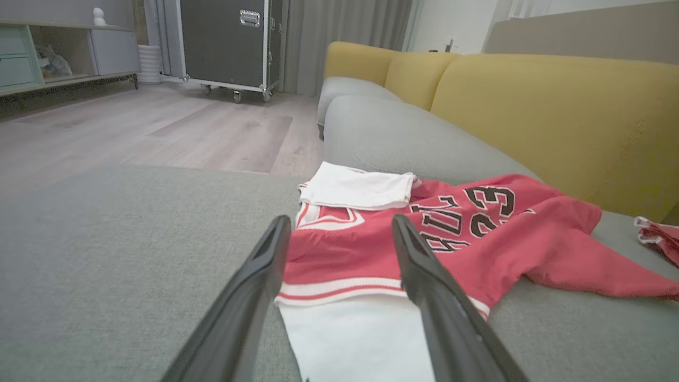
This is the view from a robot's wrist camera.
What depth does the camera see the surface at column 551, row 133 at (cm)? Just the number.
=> 74.6
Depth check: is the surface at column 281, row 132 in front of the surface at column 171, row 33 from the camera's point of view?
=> yes
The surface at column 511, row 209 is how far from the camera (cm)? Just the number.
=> 33.0
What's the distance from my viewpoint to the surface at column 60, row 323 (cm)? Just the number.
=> 15.2
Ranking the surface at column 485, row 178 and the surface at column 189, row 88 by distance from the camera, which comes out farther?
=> surface at column 189, row 88
